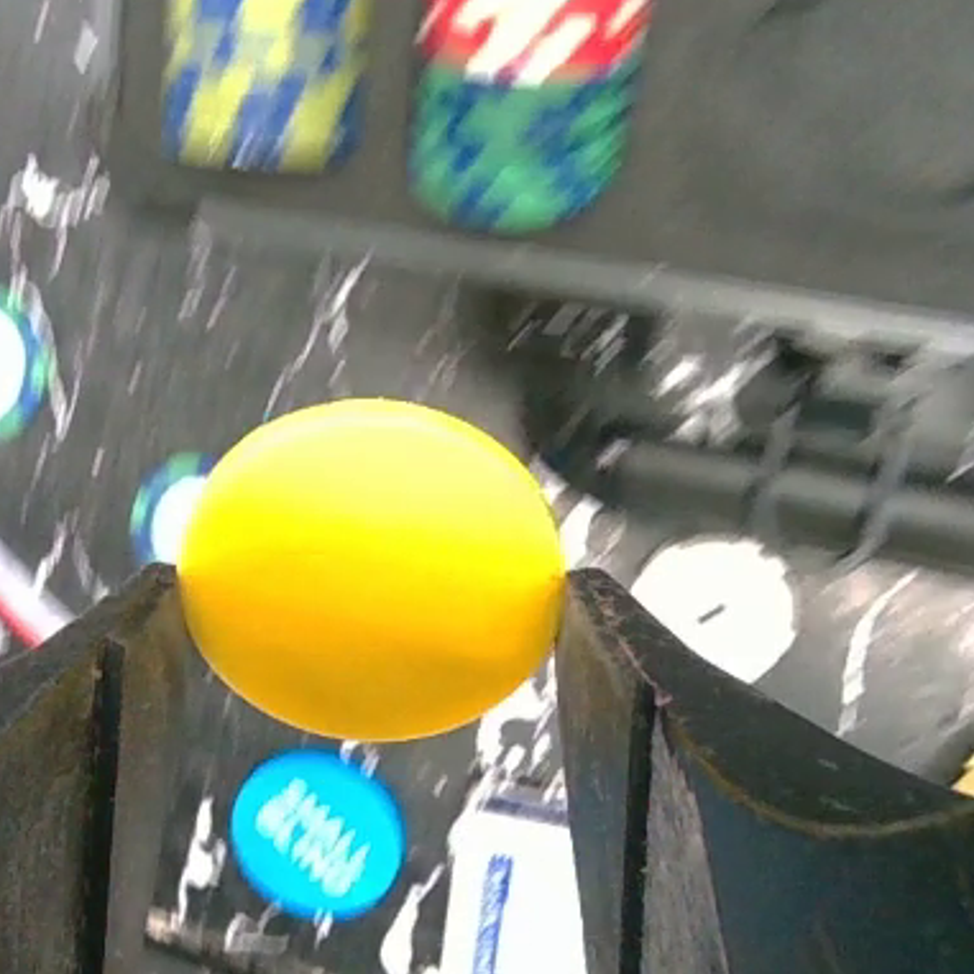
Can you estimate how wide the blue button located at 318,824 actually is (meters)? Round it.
0.05 meters
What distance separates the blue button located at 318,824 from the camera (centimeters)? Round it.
31 centimeters
